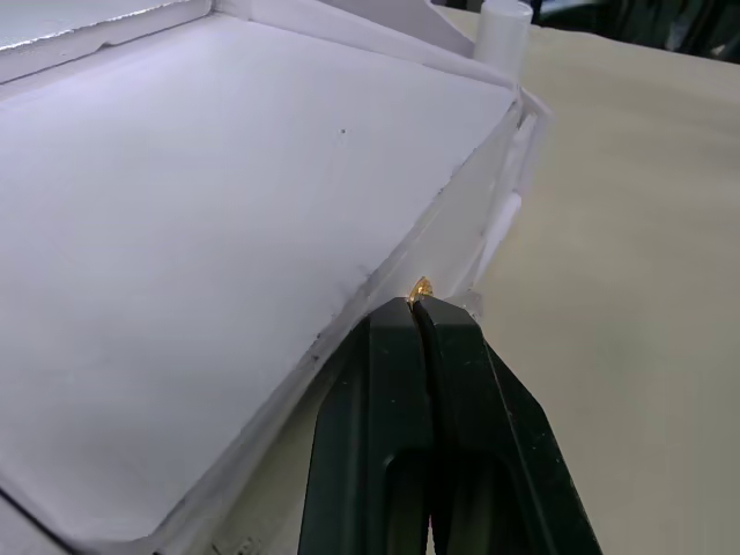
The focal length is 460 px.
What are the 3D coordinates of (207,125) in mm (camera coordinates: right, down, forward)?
(-44, -41, 125)

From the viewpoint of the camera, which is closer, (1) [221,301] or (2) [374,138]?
(1) [221,301]

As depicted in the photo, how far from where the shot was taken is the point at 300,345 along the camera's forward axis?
0.07m

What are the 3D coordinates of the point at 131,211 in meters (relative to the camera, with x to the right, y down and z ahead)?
(-0.051, -0.014, 0.098)

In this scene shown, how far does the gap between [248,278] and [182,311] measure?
13mm

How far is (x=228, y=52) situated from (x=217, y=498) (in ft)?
0.50

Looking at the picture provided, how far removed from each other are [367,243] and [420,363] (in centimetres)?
2.8

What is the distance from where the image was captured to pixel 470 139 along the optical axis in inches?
4.51

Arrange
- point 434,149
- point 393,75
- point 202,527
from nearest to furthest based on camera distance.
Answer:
point 202,527 → point 434,149 → point 393,75

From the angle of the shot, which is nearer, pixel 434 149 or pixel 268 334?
pixel 268 334

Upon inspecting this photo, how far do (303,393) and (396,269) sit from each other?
3.0cm

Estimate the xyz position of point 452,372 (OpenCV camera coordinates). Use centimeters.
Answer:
(1.2, 1.4, 6.7)

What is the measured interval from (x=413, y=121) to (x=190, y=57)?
0.294ft

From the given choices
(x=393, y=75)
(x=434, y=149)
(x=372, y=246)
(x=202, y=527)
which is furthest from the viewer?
(x=393, y=75)

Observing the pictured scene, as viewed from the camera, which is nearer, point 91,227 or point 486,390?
point 486,390

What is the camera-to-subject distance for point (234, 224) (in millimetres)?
96

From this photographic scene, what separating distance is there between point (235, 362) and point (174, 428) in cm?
1.4

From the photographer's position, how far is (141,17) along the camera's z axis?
16.7 centimetres

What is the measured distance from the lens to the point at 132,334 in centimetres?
7.5

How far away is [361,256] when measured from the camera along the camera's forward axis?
84mm

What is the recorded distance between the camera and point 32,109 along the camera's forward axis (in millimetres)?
129

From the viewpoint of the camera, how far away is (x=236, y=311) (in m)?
0.08

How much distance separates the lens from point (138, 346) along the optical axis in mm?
74
